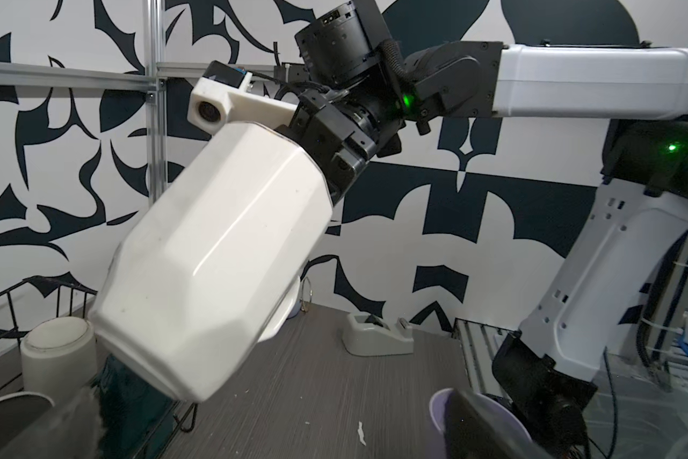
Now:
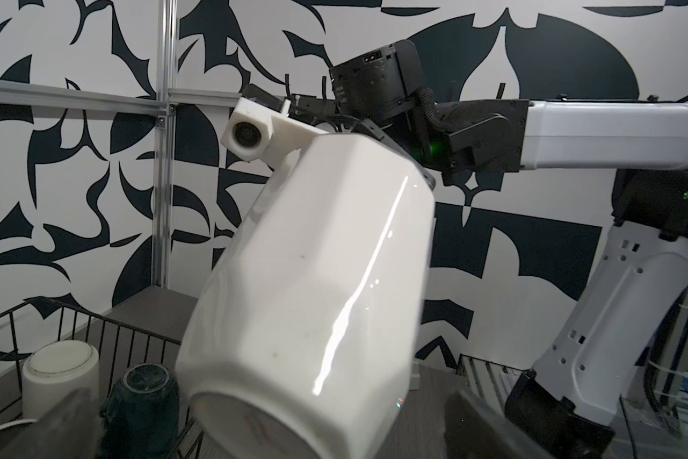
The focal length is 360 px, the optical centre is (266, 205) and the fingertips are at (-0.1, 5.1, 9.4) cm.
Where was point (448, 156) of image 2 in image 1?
[419, 105]
